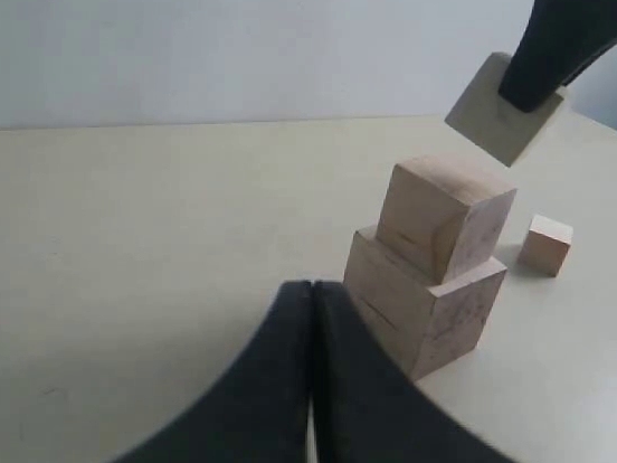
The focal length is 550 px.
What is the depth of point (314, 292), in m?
0.109
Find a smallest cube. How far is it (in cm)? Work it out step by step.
Position in the image: (549, 238)
Opposite edges: (537, 269), (555, 222)
Size in pixels = sqrt((555 - 537)**2 + (269 - 222)**2) = 50 px
Real size ~ 5.0 cm
Distance = focal length * real size / size in pixels = 550 * 5.0 / 50 = 55.0 cm
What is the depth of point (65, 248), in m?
0.459
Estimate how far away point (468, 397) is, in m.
0.379
